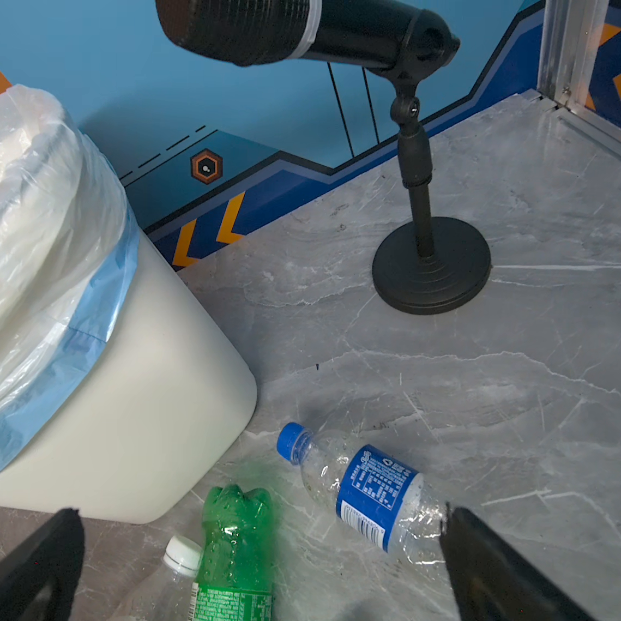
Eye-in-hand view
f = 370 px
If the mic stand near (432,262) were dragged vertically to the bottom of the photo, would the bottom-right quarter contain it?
yes
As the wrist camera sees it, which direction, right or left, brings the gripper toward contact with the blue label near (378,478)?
right
